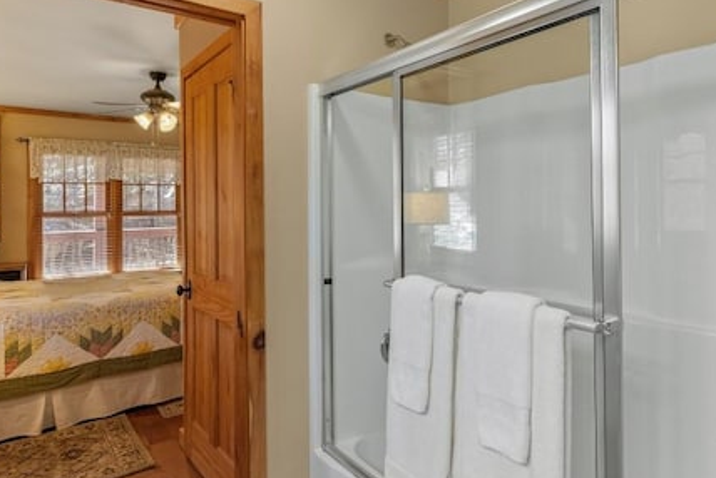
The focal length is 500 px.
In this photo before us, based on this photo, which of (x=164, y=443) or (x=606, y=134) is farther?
(x=164, y=443)

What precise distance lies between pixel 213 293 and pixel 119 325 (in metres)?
1.35

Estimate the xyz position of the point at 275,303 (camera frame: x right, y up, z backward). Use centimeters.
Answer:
(-31, -24, -195)

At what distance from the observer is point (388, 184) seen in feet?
6.24

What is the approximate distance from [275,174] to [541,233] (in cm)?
99

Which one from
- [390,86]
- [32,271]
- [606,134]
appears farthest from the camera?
[32,271]

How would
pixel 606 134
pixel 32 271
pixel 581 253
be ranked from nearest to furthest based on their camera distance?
pixel 606 134 < pixel 581 253 < pixel 32 271

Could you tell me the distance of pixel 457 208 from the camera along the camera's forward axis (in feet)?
5.98

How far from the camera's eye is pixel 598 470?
114 centimetres

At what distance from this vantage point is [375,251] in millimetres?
2053

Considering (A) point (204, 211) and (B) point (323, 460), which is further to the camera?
(A) point (204, 211)

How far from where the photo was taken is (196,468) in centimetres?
279

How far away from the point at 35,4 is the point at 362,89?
210cm

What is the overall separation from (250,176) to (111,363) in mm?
2203

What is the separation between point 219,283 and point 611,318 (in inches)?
71.1

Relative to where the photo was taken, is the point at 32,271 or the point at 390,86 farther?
the point at 32,271

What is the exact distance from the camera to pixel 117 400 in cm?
344

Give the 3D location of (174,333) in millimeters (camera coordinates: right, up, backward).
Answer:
(-1297, -663, -3681)

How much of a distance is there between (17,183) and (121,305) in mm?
3026

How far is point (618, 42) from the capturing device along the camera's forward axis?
1.04 metres

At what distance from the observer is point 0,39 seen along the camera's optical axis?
3339mm

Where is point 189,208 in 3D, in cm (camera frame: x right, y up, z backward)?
(-92, 18, -281)

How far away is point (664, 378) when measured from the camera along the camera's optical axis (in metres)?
1.57
